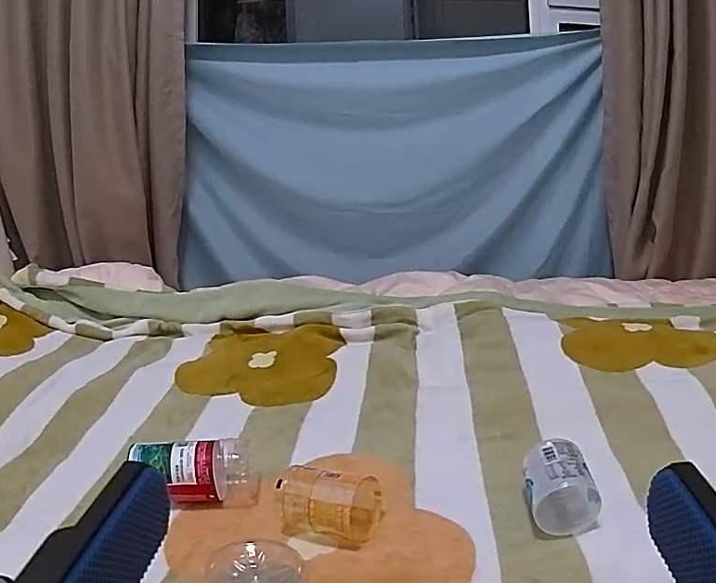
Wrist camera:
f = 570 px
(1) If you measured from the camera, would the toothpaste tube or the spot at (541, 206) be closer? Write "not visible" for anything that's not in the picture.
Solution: not visible
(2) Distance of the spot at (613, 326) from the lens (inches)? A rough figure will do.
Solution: about 32 inches
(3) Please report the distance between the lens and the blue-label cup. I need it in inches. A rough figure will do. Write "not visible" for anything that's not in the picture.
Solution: about 17 inches
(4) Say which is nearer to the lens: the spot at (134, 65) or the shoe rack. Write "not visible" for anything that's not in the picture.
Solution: not visible
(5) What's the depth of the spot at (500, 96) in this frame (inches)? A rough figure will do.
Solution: about 53 inches
